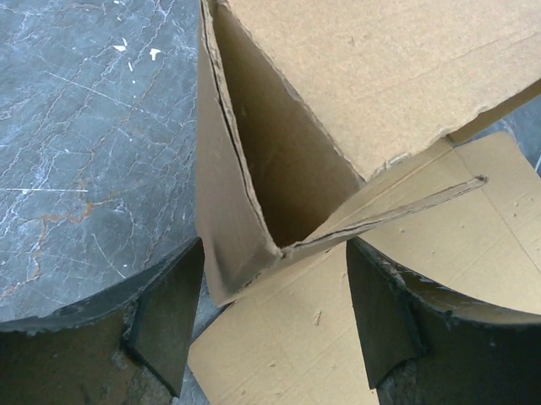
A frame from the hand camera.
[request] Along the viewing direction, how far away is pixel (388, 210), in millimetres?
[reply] 287 millimeters
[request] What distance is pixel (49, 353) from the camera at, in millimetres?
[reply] 50 millimeters
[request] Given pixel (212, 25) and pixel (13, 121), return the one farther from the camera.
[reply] Pixel (13, 121)
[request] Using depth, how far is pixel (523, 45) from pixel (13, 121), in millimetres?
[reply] 275 millimeters
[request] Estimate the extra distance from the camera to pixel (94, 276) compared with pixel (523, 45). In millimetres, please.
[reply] 117 millimeters
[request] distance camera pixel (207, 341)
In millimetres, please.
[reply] 218 millimeters
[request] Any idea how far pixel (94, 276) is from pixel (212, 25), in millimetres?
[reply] 189 millimeters
